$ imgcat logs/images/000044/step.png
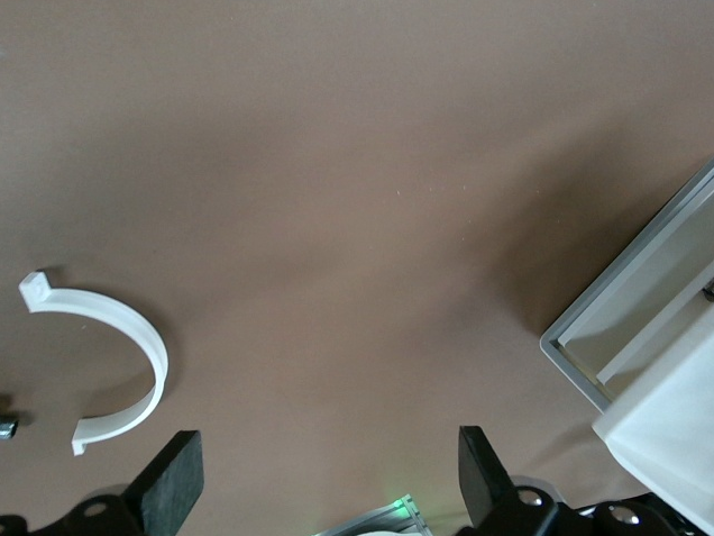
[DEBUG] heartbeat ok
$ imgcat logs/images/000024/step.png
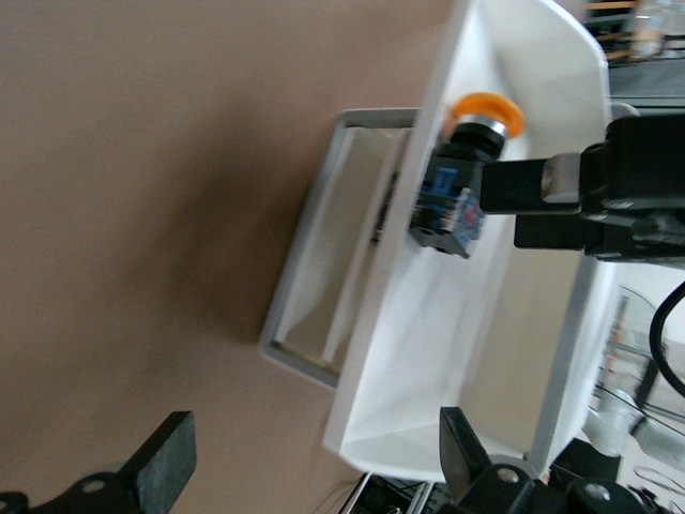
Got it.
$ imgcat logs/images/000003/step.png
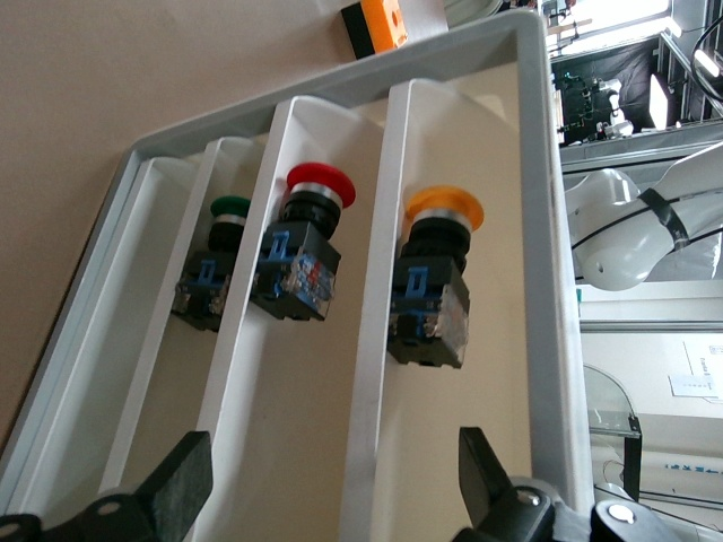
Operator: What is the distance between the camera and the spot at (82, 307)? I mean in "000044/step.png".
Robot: 36.7 cm.
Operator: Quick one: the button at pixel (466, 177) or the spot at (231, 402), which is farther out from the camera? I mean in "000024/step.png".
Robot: The spot at (231, 402).
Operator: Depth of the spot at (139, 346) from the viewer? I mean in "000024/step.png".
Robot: 34.0 cm.
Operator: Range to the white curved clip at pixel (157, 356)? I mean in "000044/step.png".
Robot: 40.1 cm.
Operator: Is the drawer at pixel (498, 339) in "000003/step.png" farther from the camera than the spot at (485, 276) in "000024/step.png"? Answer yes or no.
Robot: No.
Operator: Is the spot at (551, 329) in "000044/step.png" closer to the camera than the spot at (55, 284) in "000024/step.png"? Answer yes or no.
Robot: No.
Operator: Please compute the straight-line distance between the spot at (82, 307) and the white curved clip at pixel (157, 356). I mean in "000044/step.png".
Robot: 7.7 cm.
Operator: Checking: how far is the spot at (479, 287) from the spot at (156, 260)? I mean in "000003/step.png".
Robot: 22.1 cm.
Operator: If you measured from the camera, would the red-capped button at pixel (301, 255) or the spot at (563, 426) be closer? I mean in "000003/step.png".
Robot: The spot at (563, 426).
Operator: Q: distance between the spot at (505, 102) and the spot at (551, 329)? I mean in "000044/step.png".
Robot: 26.2 cm.
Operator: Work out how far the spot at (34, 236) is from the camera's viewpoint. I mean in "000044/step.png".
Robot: 34.5 cm.
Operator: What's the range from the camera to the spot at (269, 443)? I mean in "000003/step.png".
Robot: 19.9 cm.
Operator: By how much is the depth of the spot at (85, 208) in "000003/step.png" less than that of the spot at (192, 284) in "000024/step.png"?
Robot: 7.7 cm.
